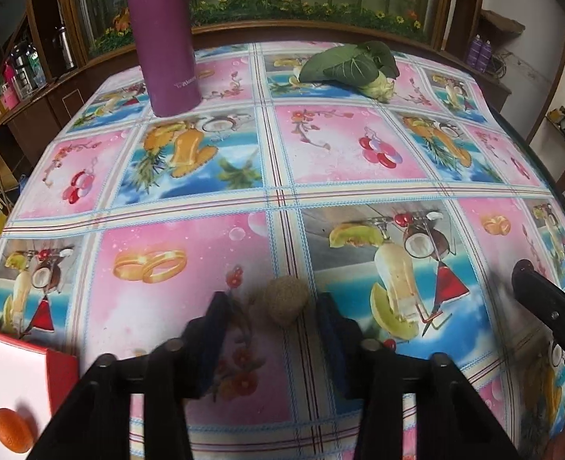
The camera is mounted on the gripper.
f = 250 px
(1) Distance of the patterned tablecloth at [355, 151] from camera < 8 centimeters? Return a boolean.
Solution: false
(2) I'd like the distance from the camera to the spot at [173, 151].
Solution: about 19.7 centimeters
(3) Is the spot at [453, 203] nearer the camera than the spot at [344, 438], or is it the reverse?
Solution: the spot at [344, 438]
